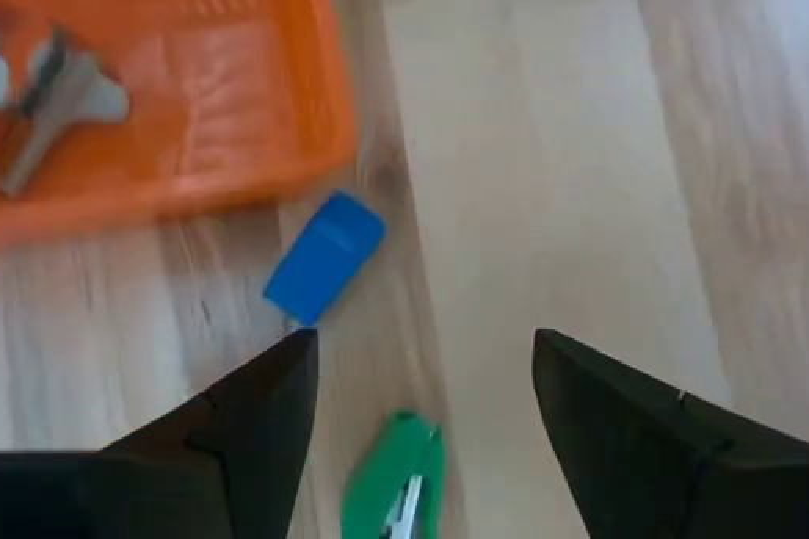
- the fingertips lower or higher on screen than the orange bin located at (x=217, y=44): lower
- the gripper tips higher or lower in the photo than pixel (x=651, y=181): lower
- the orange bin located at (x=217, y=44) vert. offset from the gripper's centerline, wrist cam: up 66 mm
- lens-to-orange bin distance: 165 mm
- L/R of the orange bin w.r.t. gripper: left
